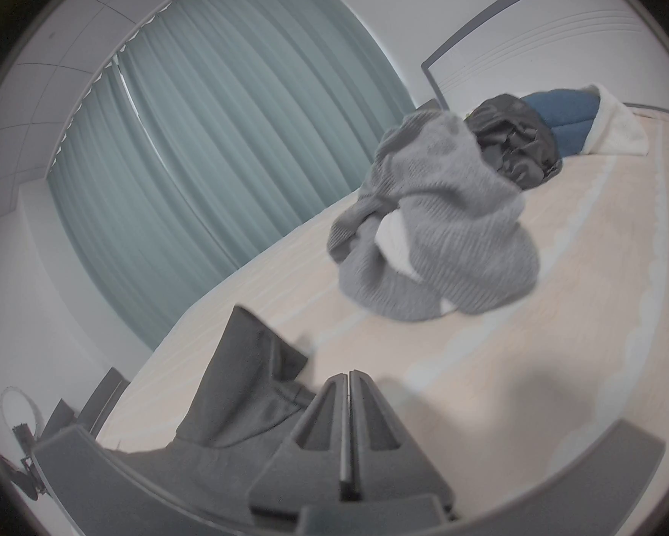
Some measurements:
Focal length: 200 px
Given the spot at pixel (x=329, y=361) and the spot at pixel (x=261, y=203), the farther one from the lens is the spot at pixel (x=261, y=203).
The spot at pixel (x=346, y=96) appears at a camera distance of 103.8 centimeters.
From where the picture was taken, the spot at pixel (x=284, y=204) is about 126.5 centimeters away.
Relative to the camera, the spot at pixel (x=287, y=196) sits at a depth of 124.8 centimeters.
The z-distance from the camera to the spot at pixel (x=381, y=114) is 111.3 centimeters.
